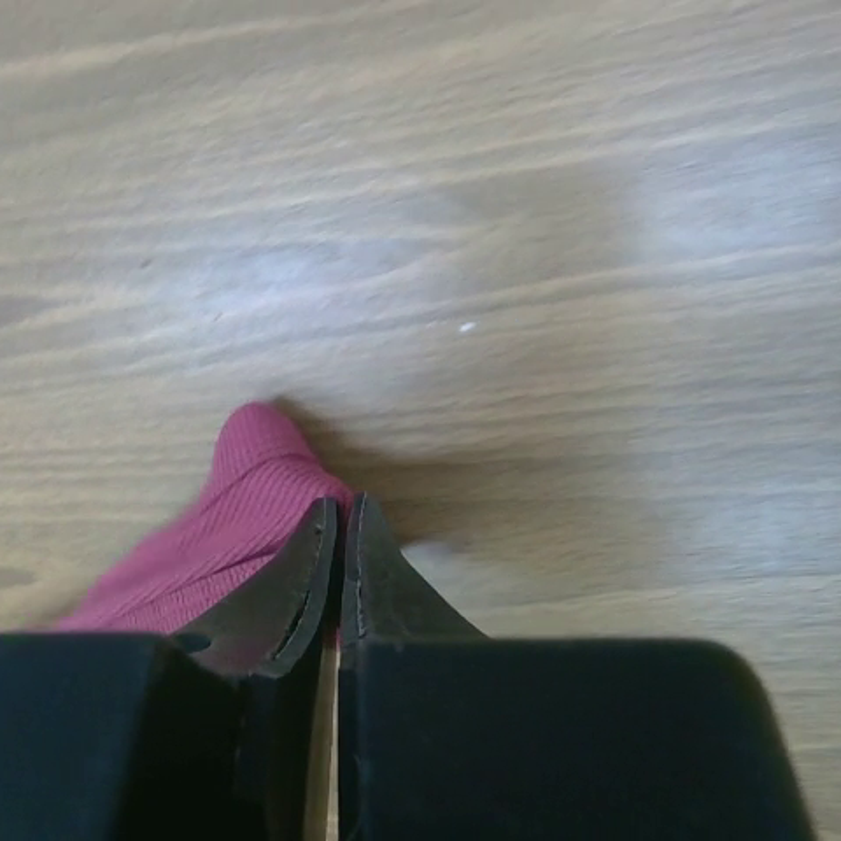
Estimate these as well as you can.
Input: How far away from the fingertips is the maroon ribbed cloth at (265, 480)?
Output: 28mm.
